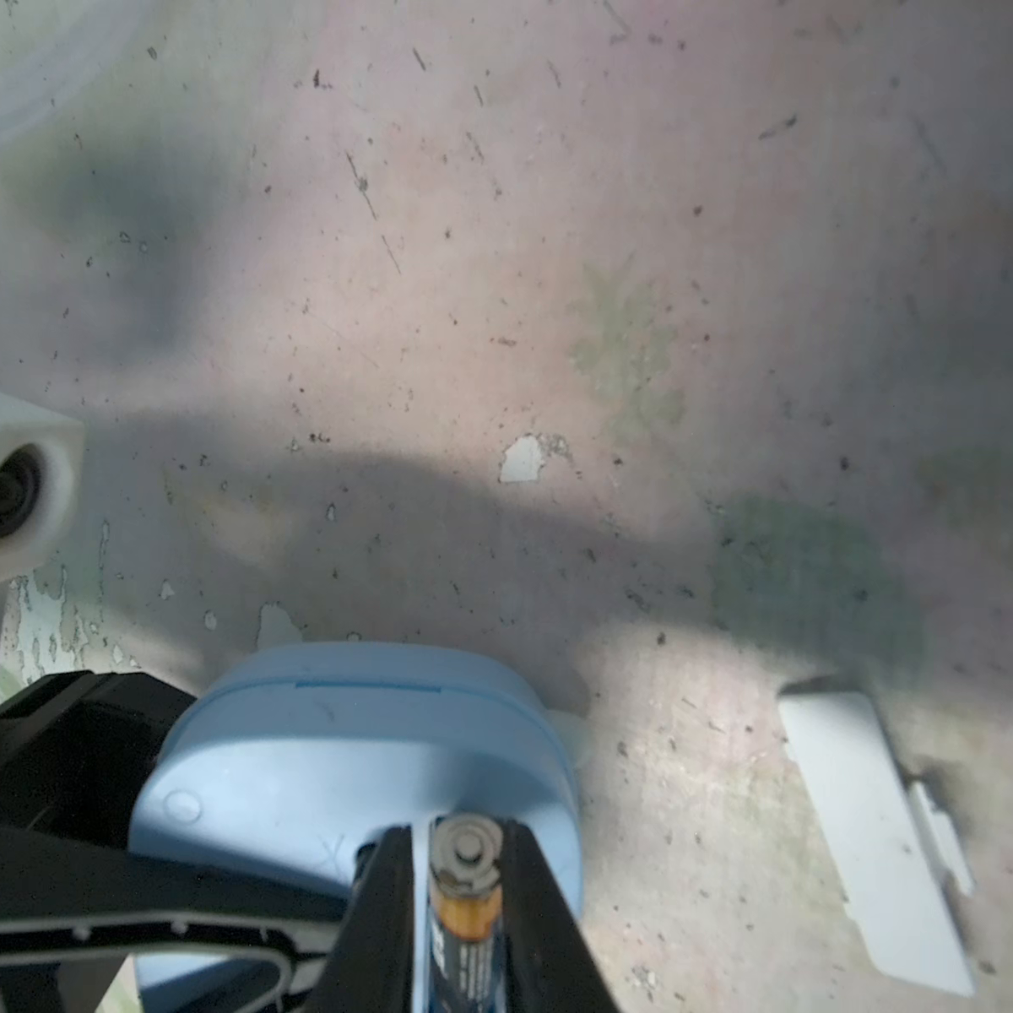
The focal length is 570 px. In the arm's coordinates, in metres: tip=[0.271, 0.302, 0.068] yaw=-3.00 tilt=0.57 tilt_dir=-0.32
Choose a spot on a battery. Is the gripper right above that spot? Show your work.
Battery: at (466, 885)
Going straight down, the gripper lands at: (555, 700)
Error right in the image ≈ 0.010 m (measured parallel to the ground, though from here the point appears left of the landing spot)
Error up in the image ≈ 0.010 m (measured parallel to the ground, though from here the point appears below the landing spot)
Image right, in the arm's axes = (cos(yaw), sin(yaw)) = (cos(-3.00), sin(-3.00)) = (-0.990, -0.141)
Image up, in the arm's axes = (-sin(yaw), cos(yaw)) = (0.141, -0.990)
Move = error right · image right + error up · image up = 0.010 · (-0.990, -0.141) + 0.010 · (0.141, -0.990) = (-0.008, -0.011) m
Goal = tip + move = (0.271, 0.302) + (-0.008, -0.011) = (0.263, 0.291) m
Distance to move = √((-0.008)² + (-0.011)²) = 0.014 m
Lined up (within 0.02 m)? 0.014 < 0.02, so yes
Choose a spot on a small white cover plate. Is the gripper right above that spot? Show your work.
Small white cover plate: at (869, 824)
Going straight down, the gripper lands at: (555, 700)
Error right in the image ≈ 0.064 m
Error up in the image ≈ -0.007 m
Image right, in the arm's axes = (cos(yaw), sin(yaw)) = (cos(-3.00), sin(-3.00)) = (-0.990, -0.141)
Image up, in the arm's axes = (-sin(yaw), cos(yaw)) = (0.141, -0.990)
Move = error right · image right + error up · image up = 0.064 · (-0.990, -0.141) + (-0.007) · (0.141, -0.990) = (-0.064, -0.002) m
Goal = tip + move = (0.271, 0.302) + (-0.064, -0.002) = (0.207, 0.300) m
Distance to move = √((-0.064)² + (-0.002)²) = 0.064 m
Lined up (within 0.02 m)? 0.064 ≥ 0.02, so no
